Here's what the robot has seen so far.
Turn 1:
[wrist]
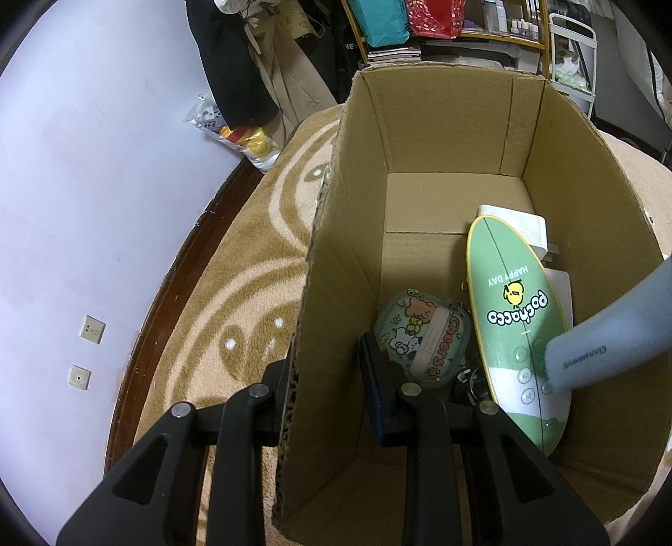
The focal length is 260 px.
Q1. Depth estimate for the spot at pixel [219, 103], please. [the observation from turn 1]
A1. 68.9 centimetres.

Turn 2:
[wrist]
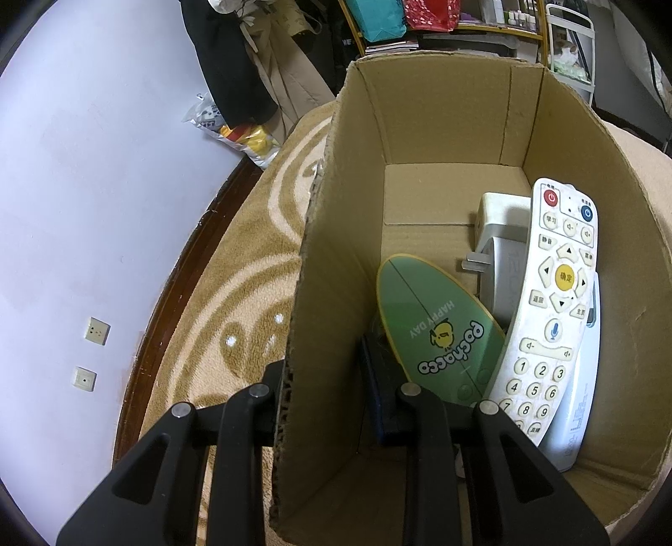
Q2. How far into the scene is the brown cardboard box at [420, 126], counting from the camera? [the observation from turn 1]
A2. 17.0 centimetres.

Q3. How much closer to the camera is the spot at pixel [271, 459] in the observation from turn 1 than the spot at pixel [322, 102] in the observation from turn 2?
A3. 66.0 centimetres.

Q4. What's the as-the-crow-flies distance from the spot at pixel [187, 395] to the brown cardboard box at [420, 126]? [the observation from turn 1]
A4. 31.9 centimetres.

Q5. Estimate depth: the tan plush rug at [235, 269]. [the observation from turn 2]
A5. 26.4 centimetres.

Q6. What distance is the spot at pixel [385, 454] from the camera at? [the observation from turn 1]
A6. 13.2 centimetres.

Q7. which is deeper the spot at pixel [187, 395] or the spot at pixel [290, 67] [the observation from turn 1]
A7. The spot at pixel [290, 67].

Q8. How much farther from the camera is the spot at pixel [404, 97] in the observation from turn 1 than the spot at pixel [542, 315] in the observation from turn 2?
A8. 6.9 centimetres.

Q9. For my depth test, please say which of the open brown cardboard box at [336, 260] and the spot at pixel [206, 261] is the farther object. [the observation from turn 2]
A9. The spot at pixel [206, 261].

